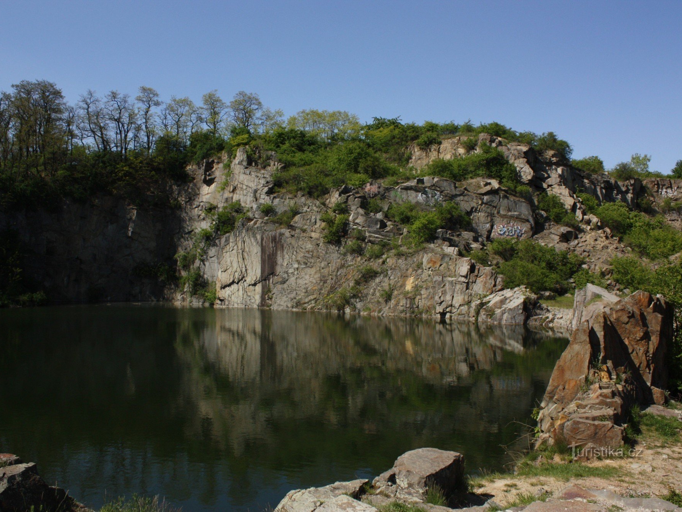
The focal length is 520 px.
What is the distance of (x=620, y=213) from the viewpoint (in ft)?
198

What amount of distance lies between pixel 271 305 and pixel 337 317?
40.5 feet

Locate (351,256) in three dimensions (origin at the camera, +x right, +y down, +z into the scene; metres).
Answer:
(1.17, 0.04, 57.00)

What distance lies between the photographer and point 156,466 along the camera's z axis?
42.2 feet

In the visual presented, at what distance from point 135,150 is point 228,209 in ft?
57.5

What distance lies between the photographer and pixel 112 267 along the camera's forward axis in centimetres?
6754

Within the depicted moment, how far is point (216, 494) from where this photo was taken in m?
11.4

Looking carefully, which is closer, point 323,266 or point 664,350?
point 664,350

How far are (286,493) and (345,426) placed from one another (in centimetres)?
505

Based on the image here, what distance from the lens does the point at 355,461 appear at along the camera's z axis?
43.8 ft

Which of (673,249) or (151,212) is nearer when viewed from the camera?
(673,249)

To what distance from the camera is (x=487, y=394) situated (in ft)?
66.3

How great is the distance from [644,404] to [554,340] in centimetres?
1846

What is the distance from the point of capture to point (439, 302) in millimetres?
48253

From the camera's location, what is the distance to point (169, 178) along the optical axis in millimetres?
72349

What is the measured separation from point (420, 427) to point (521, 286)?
105 ft

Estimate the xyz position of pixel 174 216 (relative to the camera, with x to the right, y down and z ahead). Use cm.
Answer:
(-2313, -550, 7162)

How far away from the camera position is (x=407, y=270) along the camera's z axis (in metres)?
52.3

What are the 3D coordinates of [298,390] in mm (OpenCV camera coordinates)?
(-1709, 5361, 20705)

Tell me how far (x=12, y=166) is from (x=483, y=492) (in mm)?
69153

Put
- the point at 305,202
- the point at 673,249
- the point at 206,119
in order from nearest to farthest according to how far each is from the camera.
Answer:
the point at 673,249, the point at 305,202, the point at 206,119

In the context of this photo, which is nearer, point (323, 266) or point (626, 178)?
point (323, 266)

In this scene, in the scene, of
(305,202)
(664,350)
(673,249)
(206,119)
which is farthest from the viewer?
(206,119)
